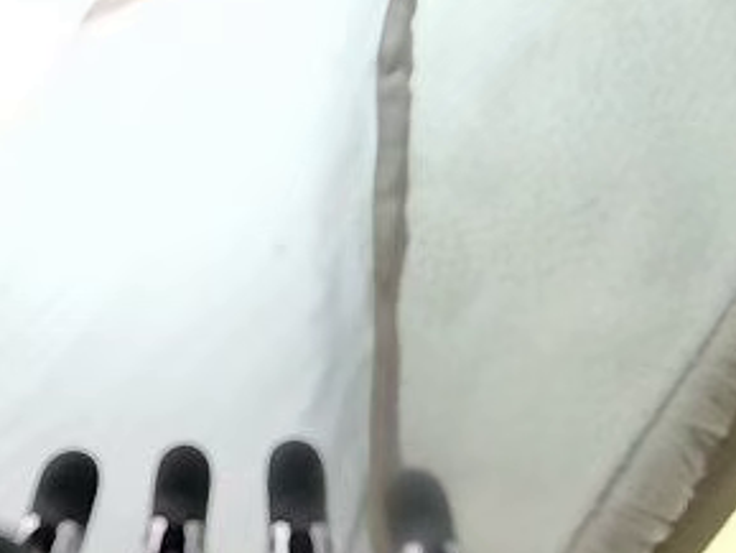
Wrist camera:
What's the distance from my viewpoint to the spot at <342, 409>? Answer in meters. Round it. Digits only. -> 0.53
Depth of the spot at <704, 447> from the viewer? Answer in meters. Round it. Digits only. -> 0.58
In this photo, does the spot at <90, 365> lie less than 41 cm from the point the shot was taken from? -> Nope.
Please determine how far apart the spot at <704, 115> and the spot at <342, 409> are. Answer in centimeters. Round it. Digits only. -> 32
